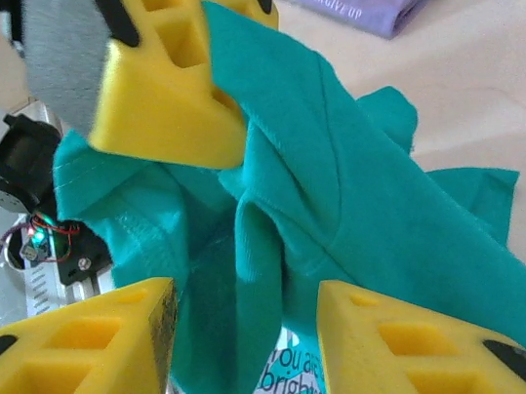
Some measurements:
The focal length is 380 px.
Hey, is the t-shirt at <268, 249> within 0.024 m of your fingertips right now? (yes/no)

Yes.

